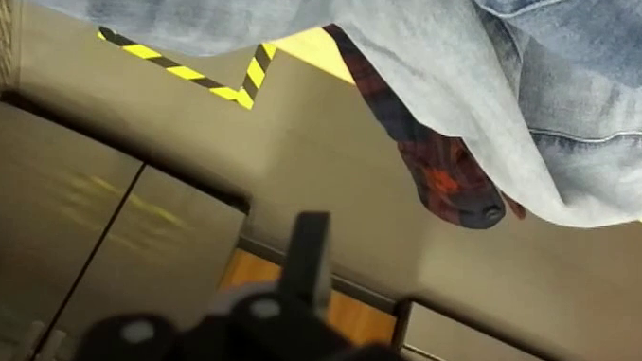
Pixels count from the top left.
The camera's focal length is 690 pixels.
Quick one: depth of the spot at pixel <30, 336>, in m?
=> 2.01 meters
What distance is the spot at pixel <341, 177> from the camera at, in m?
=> 2.27 meters
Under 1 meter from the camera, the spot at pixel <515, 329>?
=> no
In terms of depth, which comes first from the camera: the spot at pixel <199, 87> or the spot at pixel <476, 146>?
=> the spot at pixel <476, 146>
